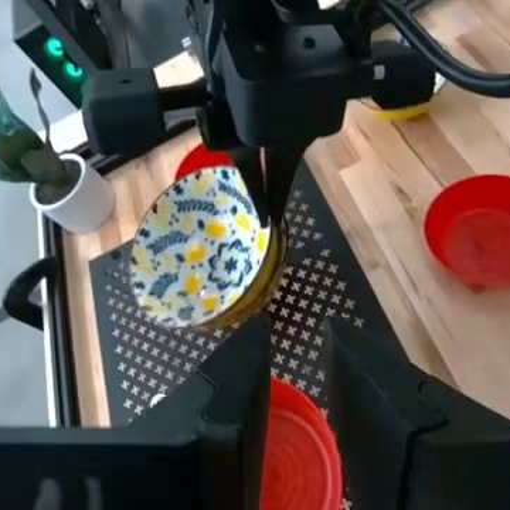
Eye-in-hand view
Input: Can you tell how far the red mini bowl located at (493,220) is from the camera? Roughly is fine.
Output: About 487 mm.
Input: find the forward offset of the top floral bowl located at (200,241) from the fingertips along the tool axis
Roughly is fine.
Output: About 250 mm.
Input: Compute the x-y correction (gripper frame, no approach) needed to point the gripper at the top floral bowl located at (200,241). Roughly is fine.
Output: Left: 60 mm / down: 55 mm.
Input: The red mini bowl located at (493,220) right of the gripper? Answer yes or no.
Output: Yes.
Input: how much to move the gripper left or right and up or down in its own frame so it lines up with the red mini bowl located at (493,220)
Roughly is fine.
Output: Right: 235 mm / down: 72 mm.
